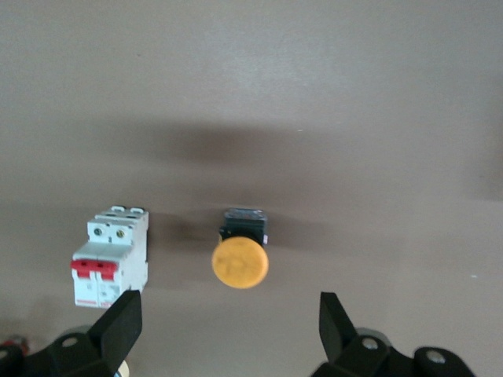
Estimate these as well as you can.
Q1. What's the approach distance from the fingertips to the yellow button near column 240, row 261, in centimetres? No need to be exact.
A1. Estimated 5 cm.

